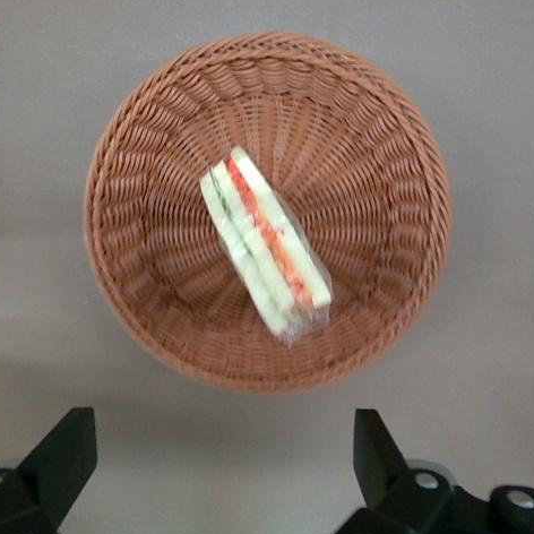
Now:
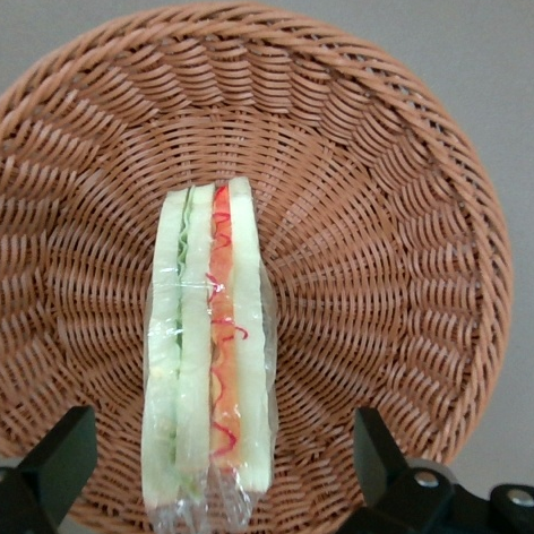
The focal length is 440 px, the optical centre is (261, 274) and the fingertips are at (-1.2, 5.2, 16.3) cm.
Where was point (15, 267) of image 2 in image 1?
[133, 243]
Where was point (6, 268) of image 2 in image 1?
[128, 246]
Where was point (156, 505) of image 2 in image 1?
[280, 332]
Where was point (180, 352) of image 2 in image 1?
[253, 258]
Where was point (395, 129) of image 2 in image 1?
[357, 93]
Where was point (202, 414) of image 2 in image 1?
[280, 281]
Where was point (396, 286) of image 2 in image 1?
[379, 194]
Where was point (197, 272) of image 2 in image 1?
[240, 213]
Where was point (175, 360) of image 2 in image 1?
[253, 263]
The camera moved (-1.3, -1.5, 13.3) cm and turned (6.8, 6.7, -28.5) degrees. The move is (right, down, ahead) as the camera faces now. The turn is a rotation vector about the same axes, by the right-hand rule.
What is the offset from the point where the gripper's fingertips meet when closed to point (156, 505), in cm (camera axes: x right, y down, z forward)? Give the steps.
Same point in image 1: (280, 332)
Lens distortion: small
Corrected for the turn = (280, 332) rotated by (-6.8, -6.7, 28.5) degrees = (186, 374)
Parallax in y = 374 - 505 = -131 px
Pixels from centre = 374 - 274 = 100 px
Depth = (focal length * move down - pixels from centre * move ahead) / parallax = (440 * (-1.5) - 100 * 13.3) / (-131) = (-660 - 1330) / (-131) = -1990 / (-131) = 15.2 cm
Right of the camera = (x - centre x) * depth / focal length = (156 - 261) * 15.2 / 440 = -3.6 cm
Down from the camera = (y - centre y) * depth / focal length = (505 - 274) * 15.2 / 440 = 8.0 cm
Offset = (right, down, depth) - fingertips = (-3.6, 8.0, 15.2) - (-1.2, 5.2, 16.3) = (-2.4, 2.8, -1.1) cm
Is that point where the fingertips would close? no
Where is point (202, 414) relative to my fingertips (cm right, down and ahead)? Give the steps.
Same point in image 1: (280, 281)
Lens distortion: small
Corrected for the turn = (280, 281) rotated by (-6.8, -6.7, 28.5) degrees = (212, 327)
Parallax in y = 327 - 414 = -87 px
Pixels from centre = 327 - 274 = 53 px
Depth = (focal length * move down - pixels from centre * move ahead) / parallax = (440 * (-1.5) - 53 * 13.3) / (-87) = (-660 - 704.9) / (-87) = -1364.9 / (-87) = 15.7 cm
Right of the camera = (x - centre x) * depth / focal length = (202 - 261) * 15.7 / 440 = -2.1 cm
Down from the camera = (y - centre y) * depth / focal length = (414 - 274) * 15.7 / 440 = 5.0 cm
Offset = (right, down, depth) - fingertips = (-2.1, 5.0, 15.7) - (-1.2, 5.2, 16.3) = (-0.9, -0.2, -0.6) cm
Is that point where the fingertips would close? yes
